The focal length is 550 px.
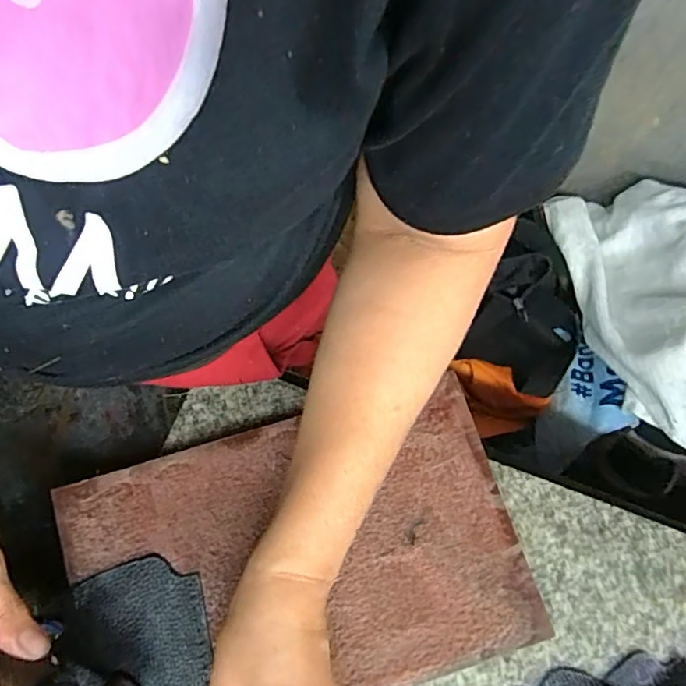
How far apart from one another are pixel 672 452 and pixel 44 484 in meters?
0.598

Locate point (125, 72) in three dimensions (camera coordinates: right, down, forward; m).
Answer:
(-0.067, -0.081, 0.172)

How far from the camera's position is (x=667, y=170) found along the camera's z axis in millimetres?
735

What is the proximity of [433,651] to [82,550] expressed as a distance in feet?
0.744

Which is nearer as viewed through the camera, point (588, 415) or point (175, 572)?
point (175, 572)

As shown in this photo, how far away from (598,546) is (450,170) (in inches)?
11.04

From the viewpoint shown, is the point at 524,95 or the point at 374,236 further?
the point at 374,236

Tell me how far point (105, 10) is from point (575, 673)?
414 millimetres

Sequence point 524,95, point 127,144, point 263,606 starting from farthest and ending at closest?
point 263,606 > point 524,95 > point 127,144

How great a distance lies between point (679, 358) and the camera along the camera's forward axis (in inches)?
22.23

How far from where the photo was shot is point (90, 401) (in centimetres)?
39.5

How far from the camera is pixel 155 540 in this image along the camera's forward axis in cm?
32.7

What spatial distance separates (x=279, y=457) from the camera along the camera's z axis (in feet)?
1.164

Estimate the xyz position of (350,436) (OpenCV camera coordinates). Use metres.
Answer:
(0.003, 0.051, 0.288)

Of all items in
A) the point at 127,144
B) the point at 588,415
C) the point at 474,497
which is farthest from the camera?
the point at 588,415

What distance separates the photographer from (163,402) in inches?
15.80

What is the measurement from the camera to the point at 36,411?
0.386 meters

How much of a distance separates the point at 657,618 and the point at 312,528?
0.253 metres

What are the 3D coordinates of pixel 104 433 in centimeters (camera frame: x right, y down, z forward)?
(-17.8, 6.8, 38.8)

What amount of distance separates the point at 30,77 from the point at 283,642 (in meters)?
0.255

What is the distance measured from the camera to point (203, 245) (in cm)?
22.0

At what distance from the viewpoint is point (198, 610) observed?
31.3 centimetres

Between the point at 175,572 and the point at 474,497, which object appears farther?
the point at 474,497
